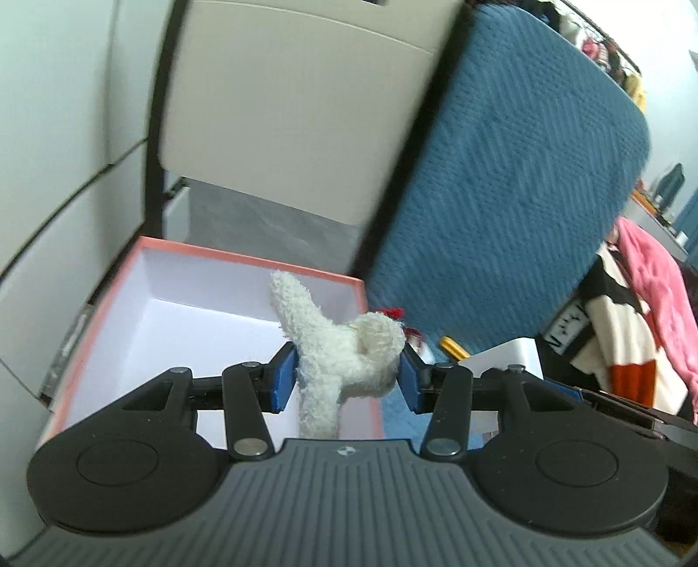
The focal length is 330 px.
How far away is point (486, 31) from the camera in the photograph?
0.265 meters

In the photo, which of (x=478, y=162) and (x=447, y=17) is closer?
(x=447, y=17)

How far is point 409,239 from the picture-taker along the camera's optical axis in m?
0.428

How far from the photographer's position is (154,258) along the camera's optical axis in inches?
16.10

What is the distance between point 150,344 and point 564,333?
701 mm

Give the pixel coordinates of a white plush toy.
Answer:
(345, 349)

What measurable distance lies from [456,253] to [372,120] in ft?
0.706

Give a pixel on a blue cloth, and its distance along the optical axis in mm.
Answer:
(502, 196), 394 mm

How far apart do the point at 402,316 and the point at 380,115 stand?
1.030 ft

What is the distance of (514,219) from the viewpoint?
41.5 cm

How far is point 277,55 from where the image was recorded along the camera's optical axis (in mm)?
313

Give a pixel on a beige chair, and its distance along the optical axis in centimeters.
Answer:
(297, 109), 35.3 centimeters

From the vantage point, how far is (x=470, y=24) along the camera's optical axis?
0.268 meters

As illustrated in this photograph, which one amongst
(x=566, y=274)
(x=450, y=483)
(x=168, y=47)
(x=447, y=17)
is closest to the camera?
(x=450, y=483)

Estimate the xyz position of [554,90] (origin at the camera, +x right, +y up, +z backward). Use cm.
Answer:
(25.4, 23.1, -30.1)

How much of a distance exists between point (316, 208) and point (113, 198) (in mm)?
440

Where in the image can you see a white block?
(511, 356)

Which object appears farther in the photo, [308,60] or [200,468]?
[308,60]

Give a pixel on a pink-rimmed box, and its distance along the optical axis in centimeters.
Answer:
[131,305], 38.2 centimeters

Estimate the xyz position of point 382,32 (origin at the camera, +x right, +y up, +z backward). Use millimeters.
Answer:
(37, 269, -290)

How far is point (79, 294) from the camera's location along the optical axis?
46.2 cm

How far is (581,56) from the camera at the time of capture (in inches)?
10.41
